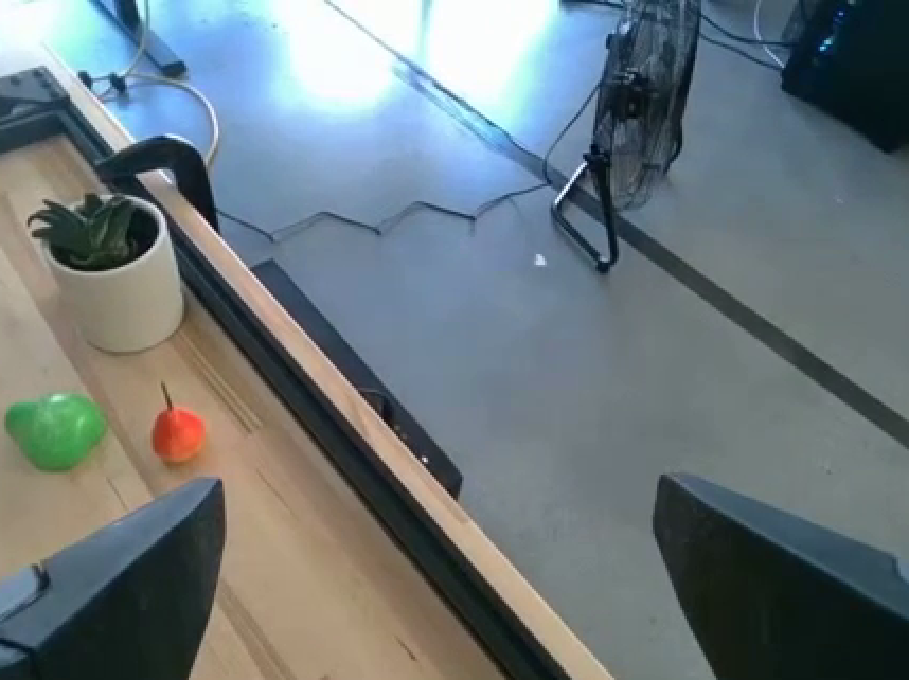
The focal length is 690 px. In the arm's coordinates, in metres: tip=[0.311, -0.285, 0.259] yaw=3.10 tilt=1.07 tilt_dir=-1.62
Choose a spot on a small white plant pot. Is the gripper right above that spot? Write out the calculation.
Small white plant pot: at (123, 303)
Going straight down, the gripper lands: below the picture
Gap right in the picture ≈ -0.174 m
Gap up in the picture ≈ 0.257 m
Picture right, in the arm's axes = (cos(yaw), sin(yaw)) = (cos(3.10), sin(3.10)) = (-0.999, 0.042)
Picture up, in the arm's axes = (-sin(yaw), cos(yaw)) = (-0.042, -0.999)
Move = gap right × picture right + gap up × picture up = -0.174 × (-0.999, 0.042) + 0.257 × (-0.042, -0.999) = (0.163, -0.264) m
New position = tip + move = (0.311, -0.285) + (0.163, -0.264) = (0.474, -0.549) m
Distance to move = √(0.163² + (-0.264)²) = 0.310 m
Lined up (within 0.02 m)? 0.310 ≥ 0.02, so no
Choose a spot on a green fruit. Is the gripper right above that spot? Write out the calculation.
Green fruit: at (58, 424)
Going straight down, the gripper lands: below the picture
Gap right in the picture ≈ -0.202 m
Gap up in the picture ≈ 0.185 m
Picture right, in the arm's axes = (cos(yaw), sin(yaw)) = (cos(3.10), sin(3.10)) = (-0.999, 0.042)
Picture up, in the arm's axes = (-sin(yaw), cos(yaw)) = (-0.042, -0.999)
Move = gap right × picture right + gap up × picture up = -0.202 × (-0.999, 0.042) + 0.185 × (-0.042, -0.999) = (0.194, -0.193) m
New position = tip + move = (0.311, -0.285) + (0.194, -0.193) = (0.505, -0.478) m
Distance to move = √(0.194² + (-0.193)²) = 0.274 m
Lined up (within 0.02 m)? 0.274 ≥ 0.02, so no
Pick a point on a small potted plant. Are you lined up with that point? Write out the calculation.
Small potted plant: at (104, 234)
Going straight down, the gripper lands: below the picture
Gap right in the picture ≈ -0.184 m
Gap up in the picture ≈ 0.285 m
Picture right, in the arm's axes = (cos(yaw), sin(yaw)) = (cos(3.10), sin(3.10)) = (-0.999, 0.042)
Picture up, in the arm's axes = (-sin(yaw), cos(yaw)) = (-0.042, -0.999)
Move = gap right × picture right + gap up × picture up = -0.184 × (-0.999, 0.042) + 0.285 × (-0.042, -0.999) = (0.172, -0.292) m
New position = tip + move = (0.311, -0.285) + (0.172, -0.292) = (0.483, -0.577) m
Distance to move = √(0.172² + (-0.292)²) = 0.339 m
Lined up (within 0.02 m)? 0.339 ≥ 0.02, so no
